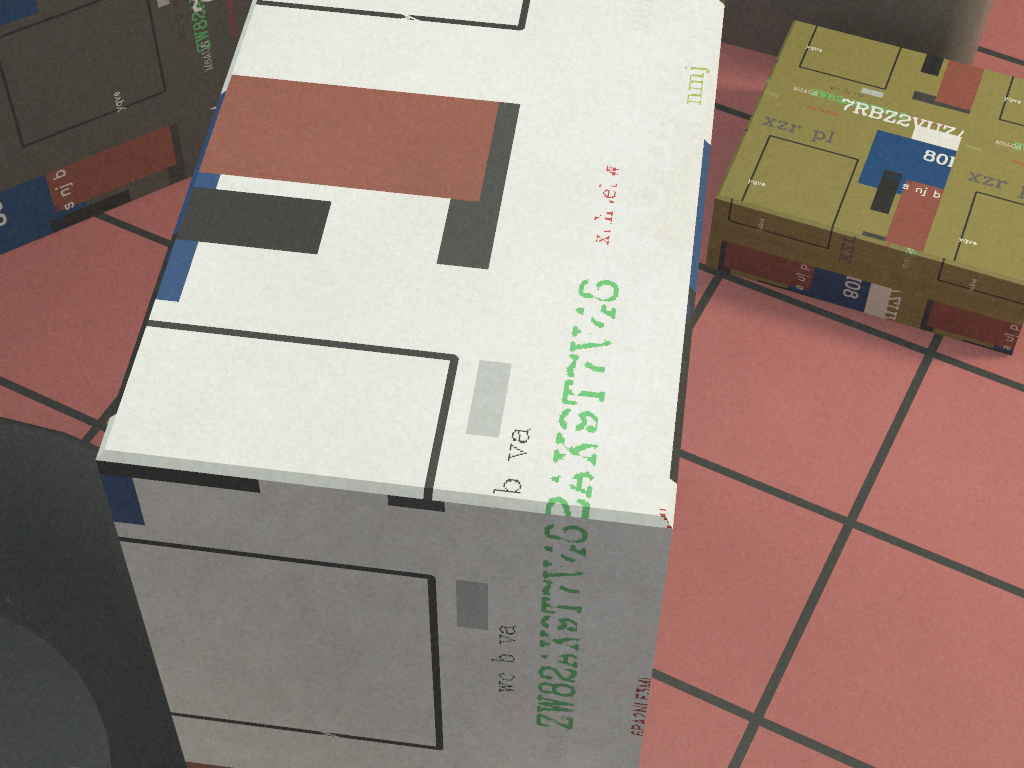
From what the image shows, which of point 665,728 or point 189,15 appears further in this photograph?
point 189,15

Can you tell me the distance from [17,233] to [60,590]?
0.113 m

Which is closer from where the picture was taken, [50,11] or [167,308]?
[167,308]

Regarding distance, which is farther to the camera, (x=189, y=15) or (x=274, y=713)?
(x=189, y=15)

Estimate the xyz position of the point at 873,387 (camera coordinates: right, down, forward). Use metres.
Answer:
(0.090, 0.001, 0.448)

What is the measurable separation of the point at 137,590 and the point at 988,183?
1.033ft

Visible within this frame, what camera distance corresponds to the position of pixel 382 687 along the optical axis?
0.662ft

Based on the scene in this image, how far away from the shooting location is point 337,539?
179 millimetres

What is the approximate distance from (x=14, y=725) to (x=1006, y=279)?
0.821 feet

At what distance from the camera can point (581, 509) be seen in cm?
17.0

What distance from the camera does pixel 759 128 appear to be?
0.465 metres

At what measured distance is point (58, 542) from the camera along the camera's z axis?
40.3 centimetres

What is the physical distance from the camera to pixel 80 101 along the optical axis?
0.450 meters

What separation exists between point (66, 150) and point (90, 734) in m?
0.155

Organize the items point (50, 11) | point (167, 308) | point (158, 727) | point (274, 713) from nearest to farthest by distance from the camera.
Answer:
point (167, 308), point (274, 713), point (158, 727), point (50, 11)

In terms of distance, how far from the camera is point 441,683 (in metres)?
0.199

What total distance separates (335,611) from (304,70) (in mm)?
62

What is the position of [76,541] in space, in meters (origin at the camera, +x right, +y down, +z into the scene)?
(-0.097, 0.035, 0.402)

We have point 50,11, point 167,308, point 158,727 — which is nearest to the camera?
point 167,308

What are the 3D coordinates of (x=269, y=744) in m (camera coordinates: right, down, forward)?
(-0.029, 0.043, 0.217)

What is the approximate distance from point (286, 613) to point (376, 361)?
3.1 centimetres

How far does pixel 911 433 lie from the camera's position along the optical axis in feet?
1.443

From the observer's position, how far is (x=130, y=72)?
45.2 cm
